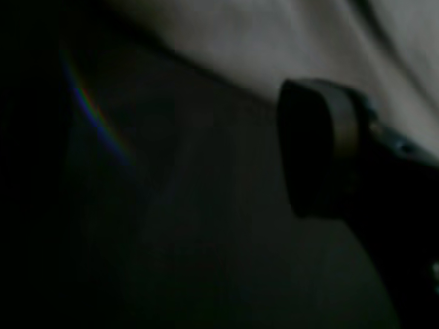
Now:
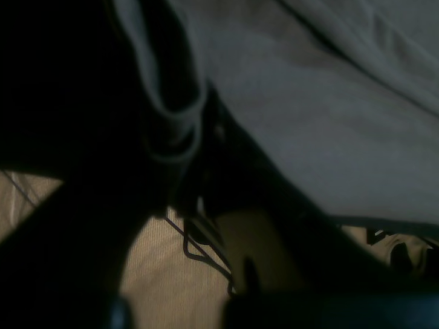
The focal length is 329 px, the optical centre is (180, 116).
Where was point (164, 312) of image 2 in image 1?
out of view
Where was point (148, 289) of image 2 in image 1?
out of view
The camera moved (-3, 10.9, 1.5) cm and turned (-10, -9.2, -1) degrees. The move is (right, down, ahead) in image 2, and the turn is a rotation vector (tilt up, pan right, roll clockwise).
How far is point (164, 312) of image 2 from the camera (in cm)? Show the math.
Same point in image 1: out of view, so can't triangulate
Depth by eye ~ 104.3 cm
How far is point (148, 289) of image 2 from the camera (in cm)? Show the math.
Same point in image 1: out of view, so can't triangulate
Depth by eye ~ 100.4 cm
